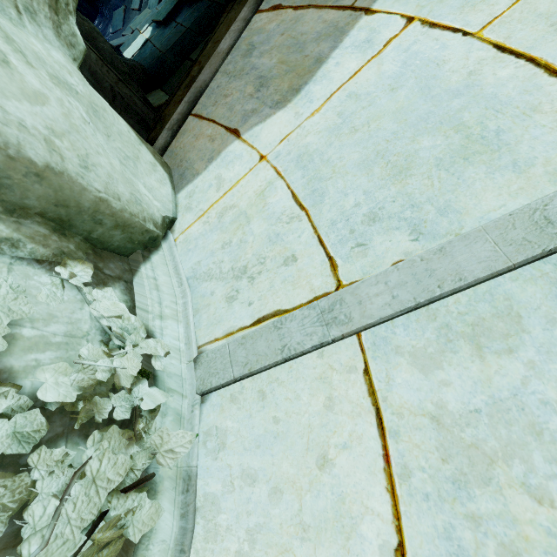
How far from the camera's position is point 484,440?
104 cm

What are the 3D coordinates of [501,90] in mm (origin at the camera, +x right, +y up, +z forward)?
(1209, 1021, 1509)

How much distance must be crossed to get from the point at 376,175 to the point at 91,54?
424 centimetres

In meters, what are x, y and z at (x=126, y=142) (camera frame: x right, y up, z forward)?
(-1.19, 1.06, 2.17)

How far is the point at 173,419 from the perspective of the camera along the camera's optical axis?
1601 millimetres

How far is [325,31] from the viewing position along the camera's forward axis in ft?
7.96

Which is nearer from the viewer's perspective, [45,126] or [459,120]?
[45,126]

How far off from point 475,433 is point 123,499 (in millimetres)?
1531

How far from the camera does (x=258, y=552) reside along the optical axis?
4.08ft

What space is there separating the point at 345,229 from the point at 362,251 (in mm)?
180

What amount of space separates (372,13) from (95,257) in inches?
111

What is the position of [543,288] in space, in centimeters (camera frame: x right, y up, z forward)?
(107, -4, 113)

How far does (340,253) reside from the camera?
1.59m

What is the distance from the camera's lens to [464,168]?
145 centimetres

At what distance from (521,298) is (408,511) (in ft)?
3.14

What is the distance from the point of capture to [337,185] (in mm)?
1773

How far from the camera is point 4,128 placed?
4.07 ft

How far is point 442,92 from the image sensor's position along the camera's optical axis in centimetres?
167

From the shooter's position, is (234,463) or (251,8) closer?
(234,463)

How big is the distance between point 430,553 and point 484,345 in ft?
2.58

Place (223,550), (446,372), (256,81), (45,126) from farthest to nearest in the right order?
1. (256,81)
2. (45,126)
3. (223,550)
4. (446,372)

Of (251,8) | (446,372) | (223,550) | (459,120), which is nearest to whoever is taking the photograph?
(446,372)
